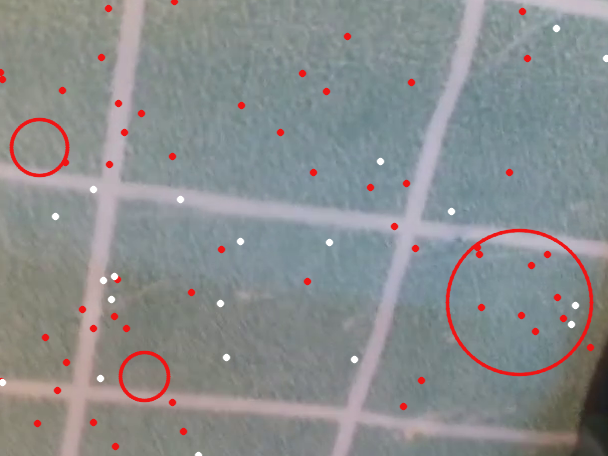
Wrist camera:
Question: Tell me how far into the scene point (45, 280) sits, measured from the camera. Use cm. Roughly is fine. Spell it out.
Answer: Fifteen centimetres.

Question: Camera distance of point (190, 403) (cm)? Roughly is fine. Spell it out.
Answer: Sixteen centimetres.

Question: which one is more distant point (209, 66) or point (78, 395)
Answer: Point (78, 395).

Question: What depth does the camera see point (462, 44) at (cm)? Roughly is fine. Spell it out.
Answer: Fourteen centimetres.

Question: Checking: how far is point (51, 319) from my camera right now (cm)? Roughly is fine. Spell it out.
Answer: Fifteen centimetres.

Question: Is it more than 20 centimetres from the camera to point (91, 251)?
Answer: No.

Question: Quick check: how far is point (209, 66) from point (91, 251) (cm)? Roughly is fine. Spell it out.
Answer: Four centimetres.

